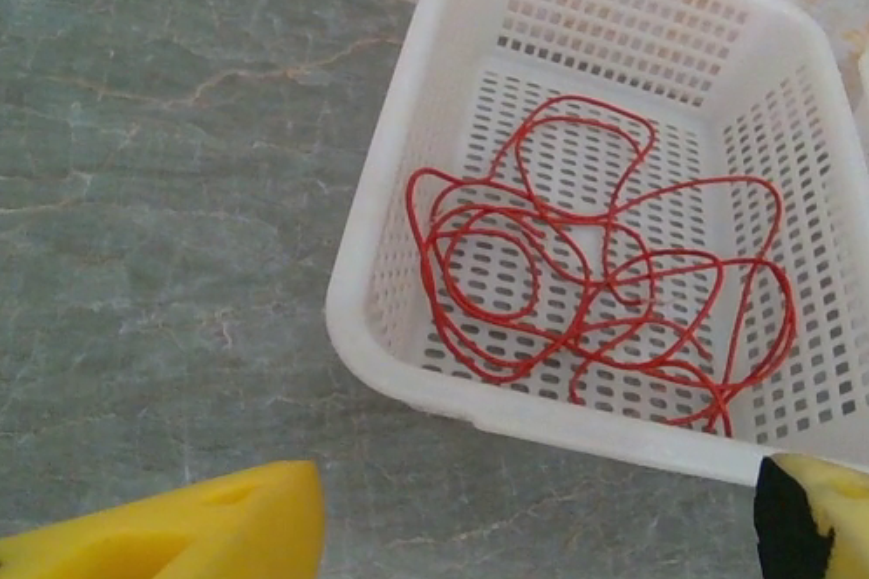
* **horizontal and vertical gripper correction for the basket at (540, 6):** Right: 2 mm and up: 10 mm
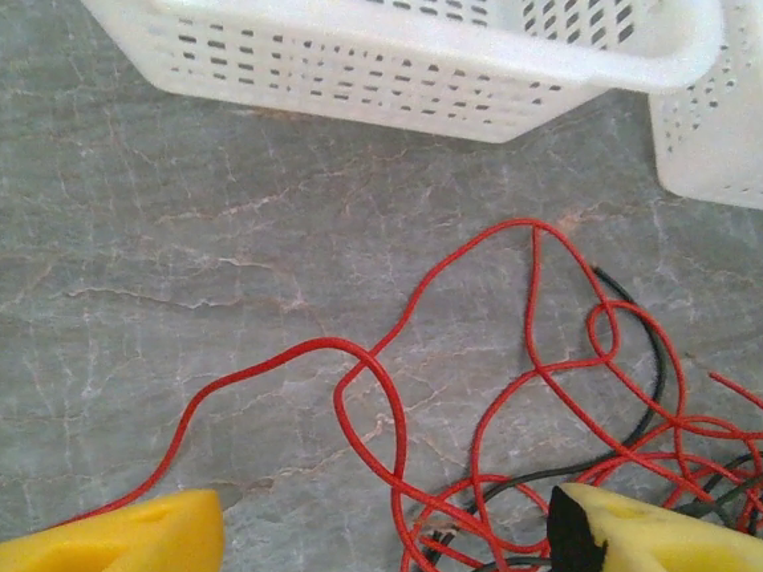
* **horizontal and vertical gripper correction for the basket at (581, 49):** Right: 68 mm and up: 78 mm
